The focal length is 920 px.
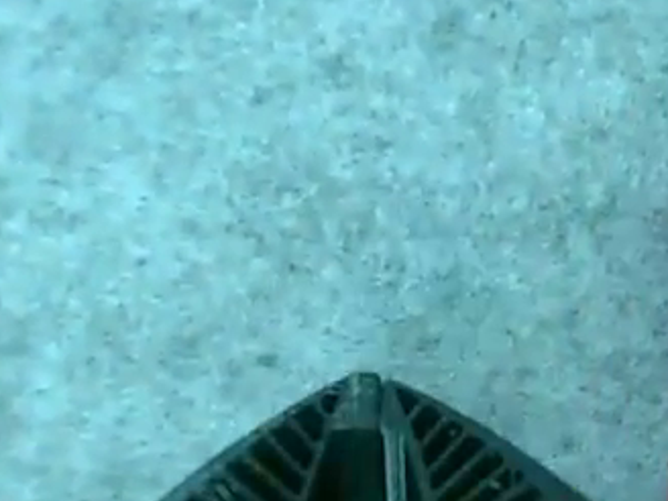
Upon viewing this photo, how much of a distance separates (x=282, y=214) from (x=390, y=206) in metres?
0.01

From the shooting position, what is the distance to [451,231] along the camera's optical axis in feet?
0.44

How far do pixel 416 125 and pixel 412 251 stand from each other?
1.8cm

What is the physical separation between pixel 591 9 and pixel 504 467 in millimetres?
69

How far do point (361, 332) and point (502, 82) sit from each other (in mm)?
42

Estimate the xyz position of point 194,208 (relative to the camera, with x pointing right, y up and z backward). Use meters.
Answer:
(-0.020, 0.006, -0.134)

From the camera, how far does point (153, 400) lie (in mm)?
134

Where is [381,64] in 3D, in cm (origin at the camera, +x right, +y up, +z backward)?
(0.7, 2.7, -13.3)

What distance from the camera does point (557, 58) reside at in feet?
0.44

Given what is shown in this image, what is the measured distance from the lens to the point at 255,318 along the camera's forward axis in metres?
0.13

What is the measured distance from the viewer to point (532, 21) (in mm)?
133

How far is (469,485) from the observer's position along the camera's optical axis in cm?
10.5

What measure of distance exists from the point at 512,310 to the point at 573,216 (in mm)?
16

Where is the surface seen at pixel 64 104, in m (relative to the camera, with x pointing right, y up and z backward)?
(-0.037, 0.020, -0.134)

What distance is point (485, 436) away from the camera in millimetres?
110

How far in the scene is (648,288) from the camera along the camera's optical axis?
0.13 m

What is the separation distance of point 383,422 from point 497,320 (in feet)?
0.09

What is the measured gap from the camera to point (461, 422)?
0.11 meters
